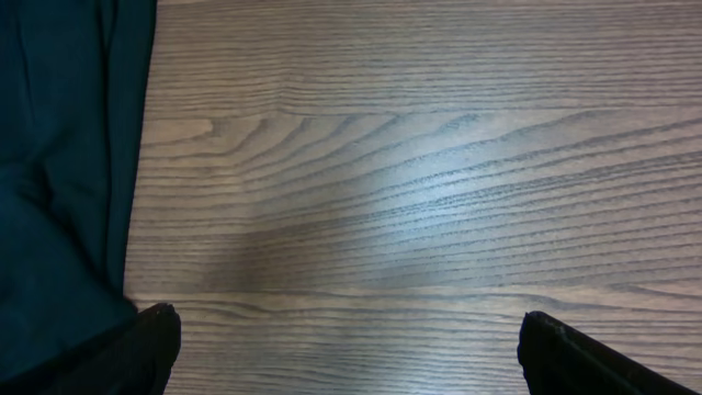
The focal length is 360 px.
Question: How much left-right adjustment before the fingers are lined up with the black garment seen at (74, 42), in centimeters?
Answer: 19.4 cm left

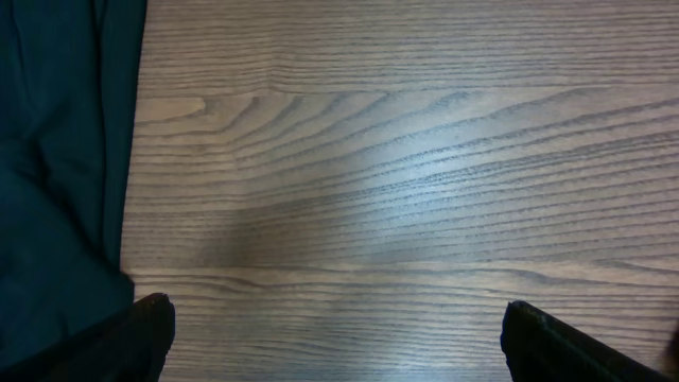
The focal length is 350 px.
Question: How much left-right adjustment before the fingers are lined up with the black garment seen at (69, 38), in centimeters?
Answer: 18.9 cm left

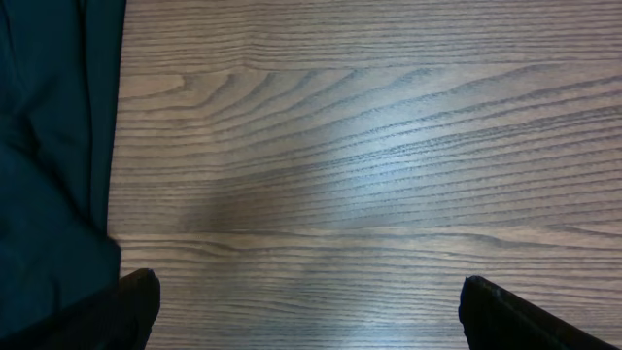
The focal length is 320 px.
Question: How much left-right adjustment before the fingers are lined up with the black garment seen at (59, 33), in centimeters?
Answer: 18.6 cm left

